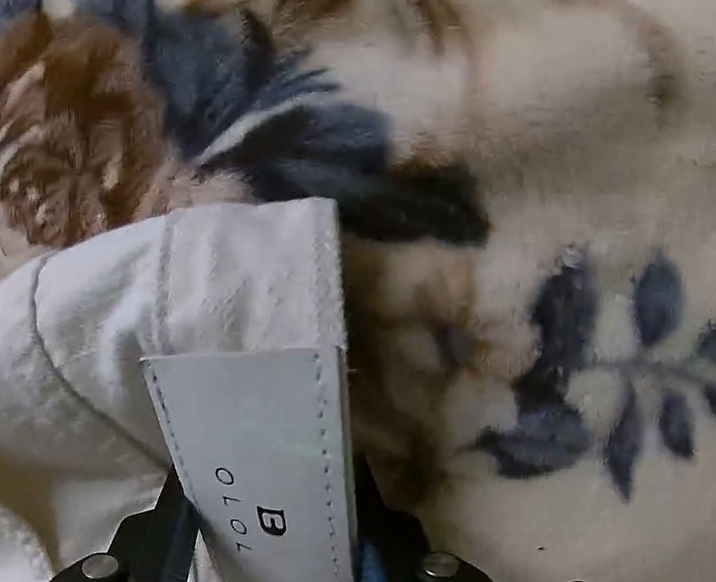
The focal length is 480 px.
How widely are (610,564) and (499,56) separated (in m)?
0.16

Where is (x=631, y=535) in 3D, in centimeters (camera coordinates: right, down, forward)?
(9.2, 7.3, 12.3)

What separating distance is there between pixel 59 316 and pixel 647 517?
18.2 centimetres

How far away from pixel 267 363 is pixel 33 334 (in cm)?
7.2

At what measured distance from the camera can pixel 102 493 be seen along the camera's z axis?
0.13 metres

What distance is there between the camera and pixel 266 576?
9.4cm

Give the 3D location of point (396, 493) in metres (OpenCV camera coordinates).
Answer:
(0.014, 0.063, 0.142)

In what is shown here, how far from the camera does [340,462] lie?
0.260 feet

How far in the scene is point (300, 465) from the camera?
0.267ft

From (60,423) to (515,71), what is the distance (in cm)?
16.7

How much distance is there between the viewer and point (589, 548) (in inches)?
4.92

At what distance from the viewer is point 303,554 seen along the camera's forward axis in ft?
0.29

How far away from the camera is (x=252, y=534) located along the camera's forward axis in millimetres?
91

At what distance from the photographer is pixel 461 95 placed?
138mm

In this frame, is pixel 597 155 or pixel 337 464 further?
pixel 597 155

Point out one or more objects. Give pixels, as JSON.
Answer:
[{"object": "floral fleece blanket", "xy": [626, 147]}, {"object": "pale leather label", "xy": [265, 445]}]
